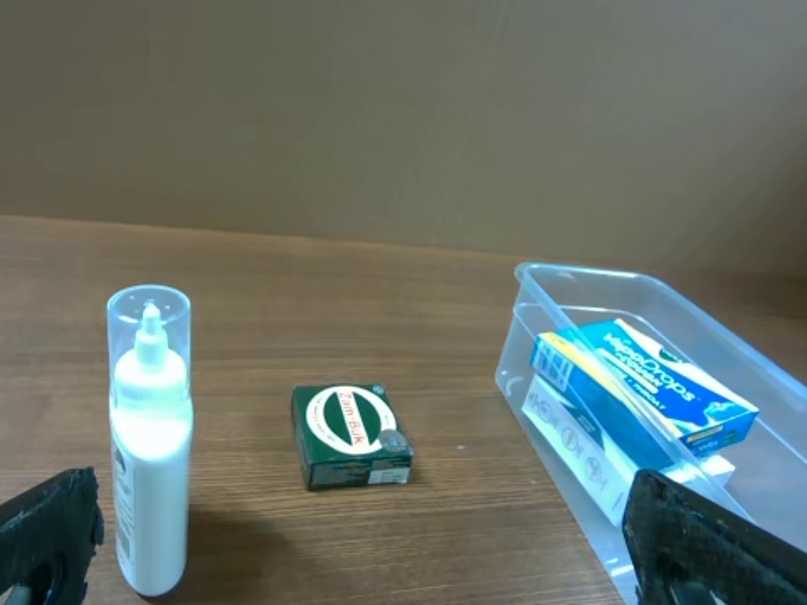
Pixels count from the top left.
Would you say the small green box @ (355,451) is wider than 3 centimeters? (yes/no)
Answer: Yes
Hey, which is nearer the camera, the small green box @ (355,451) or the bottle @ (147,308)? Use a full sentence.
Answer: Measured from the camera, the closer of the small green box @ (355,451) and the bottle @ (147,308) is the bottle.
